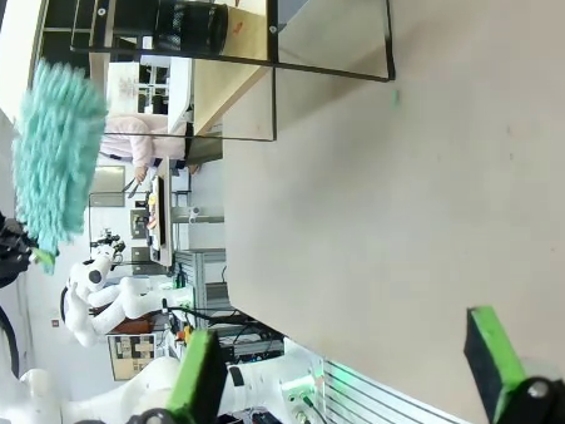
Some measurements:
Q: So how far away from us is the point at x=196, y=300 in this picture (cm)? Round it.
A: approx. 255 cm
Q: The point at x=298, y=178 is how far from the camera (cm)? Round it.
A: approx. 78 cm
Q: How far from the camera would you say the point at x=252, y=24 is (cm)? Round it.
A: approx. 49 cm
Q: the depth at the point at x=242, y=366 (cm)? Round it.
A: approx. 103 cm
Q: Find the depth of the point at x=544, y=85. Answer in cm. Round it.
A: approx. 31 cm
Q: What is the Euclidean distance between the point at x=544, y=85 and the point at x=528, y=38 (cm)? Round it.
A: approx. 5 cm
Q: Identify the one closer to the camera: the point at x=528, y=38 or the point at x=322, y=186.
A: the point at x=528, y=38
